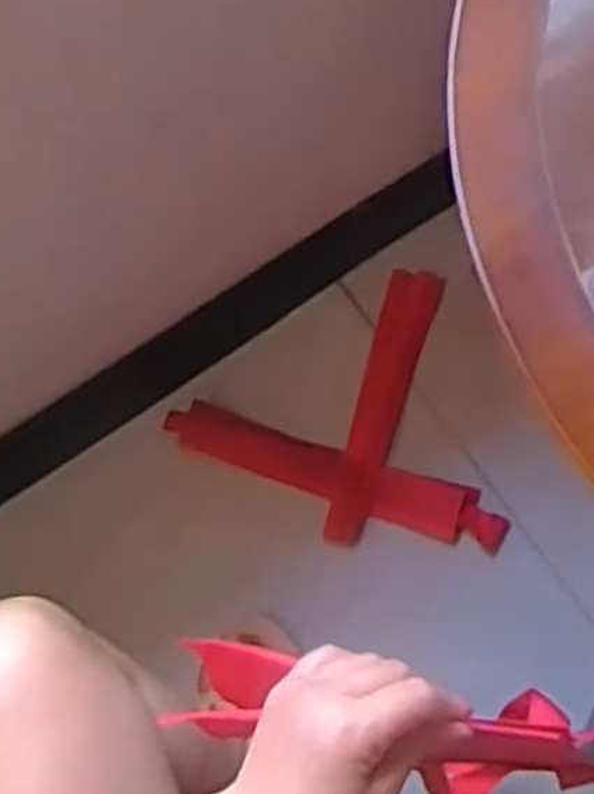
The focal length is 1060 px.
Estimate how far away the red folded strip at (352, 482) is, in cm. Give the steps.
Opposite edges: (163, 427), (504, 538)
True size ≈ 34.3 cm
Size in the image = √((504 - 163)² + (538 - 427)²) = 359 px
Depth = focal length · true size / size in the image = 1060 · 34.3 / 359 = 101.3 cm
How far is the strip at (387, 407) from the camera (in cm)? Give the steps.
Opposite edges: (421, 272), (332, 542)
True size ≈ 27.8 cm
Size in the image = √((421 - 332)² + (542 - 272)²) = 284 px
Depth = focal length · true size / size in the image = 1060 · 27.8 / 284 = 103.8 cm
